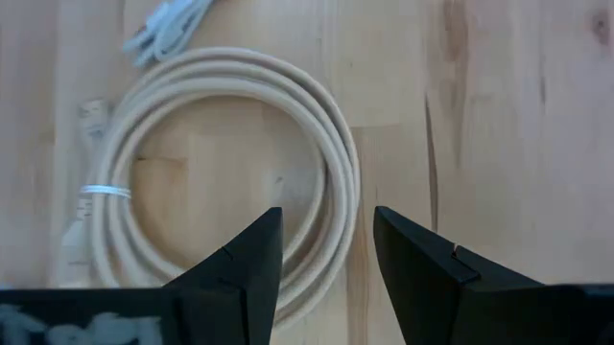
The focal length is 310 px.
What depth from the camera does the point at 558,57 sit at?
15.3cm

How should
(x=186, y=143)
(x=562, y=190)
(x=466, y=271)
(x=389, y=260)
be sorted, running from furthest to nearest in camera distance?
(x=186, y=143)
(x=562, y=190)
(x=389, y=260)
(x=466, y=271)

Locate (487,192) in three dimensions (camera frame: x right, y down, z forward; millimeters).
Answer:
(90, 10, 152)

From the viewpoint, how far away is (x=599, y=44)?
0.150 m

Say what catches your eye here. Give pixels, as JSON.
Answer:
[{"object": "cream USB cable", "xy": [221, 182]}]

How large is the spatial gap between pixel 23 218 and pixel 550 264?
0.963 feet

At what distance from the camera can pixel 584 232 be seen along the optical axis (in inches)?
5.69

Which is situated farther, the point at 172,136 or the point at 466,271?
the point at 172,136

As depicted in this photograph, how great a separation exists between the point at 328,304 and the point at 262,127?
100 millimetres

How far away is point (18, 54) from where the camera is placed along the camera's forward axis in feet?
0.663

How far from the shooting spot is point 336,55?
170 mm

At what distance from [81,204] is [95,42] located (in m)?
0.101

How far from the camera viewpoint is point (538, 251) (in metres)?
0.147

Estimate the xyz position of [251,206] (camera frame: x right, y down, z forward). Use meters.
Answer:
(-0.029, 0.019, 0.170)

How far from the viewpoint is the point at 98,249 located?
0.594 ft

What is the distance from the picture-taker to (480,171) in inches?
6.05

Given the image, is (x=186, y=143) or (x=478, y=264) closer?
(x=478, y=264)

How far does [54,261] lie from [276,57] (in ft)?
0.588
